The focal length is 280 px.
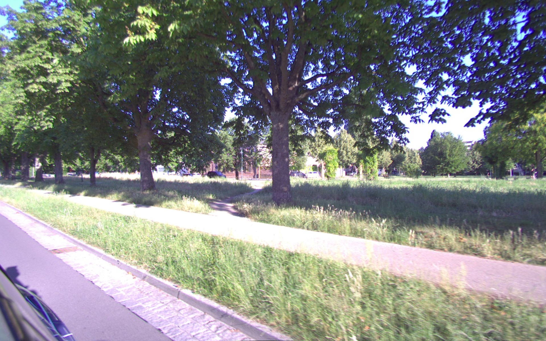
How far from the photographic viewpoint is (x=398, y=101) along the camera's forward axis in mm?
9554

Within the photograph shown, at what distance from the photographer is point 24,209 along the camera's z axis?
10450mm

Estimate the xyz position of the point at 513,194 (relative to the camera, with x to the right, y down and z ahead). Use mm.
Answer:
(8669, 871, 10051)

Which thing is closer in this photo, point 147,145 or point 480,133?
point 147,145

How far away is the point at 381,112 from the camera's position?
11556mm

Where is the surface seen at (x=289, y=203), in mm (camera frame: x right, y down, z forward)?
(592, 957, 8210)

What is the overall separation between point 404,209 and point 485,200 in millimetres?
4688

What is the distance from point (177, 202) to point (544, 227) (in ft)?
32.3

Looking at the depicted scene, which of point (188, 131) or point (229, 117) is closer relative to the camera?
point (229, 117)

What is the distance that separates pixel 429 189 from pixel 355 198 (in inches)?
119

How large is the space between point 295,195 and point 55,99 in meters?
14.2

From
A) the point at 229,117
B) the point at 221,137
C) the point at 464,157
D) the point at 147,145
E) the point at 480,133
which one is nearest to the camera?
the point at 229,117

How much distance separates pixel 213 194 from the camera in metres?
12.5

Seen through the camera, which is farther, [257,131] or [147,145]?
[147,145]

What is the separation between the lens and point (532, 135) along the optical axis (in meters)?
25.8

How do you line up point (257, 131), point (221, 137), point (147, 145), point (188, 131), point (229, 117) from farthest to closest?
point (221, 137)
point (188, 131)
point (147, 145)
point (257, 131)
point (229, 117)

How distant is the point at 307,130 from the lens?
14443mm

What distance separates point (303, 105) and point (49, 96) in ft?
48.5

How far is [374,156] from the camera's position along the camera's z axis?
3093cm

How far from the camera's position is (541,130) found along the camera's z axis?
27941mm

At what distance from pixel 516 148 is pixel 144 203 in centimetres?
3763

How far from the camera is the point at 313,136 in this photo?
48.1 ft

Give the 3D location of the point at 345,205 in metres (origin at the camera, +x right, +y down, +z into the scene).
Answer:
(2.12, 0.98, 7.90)
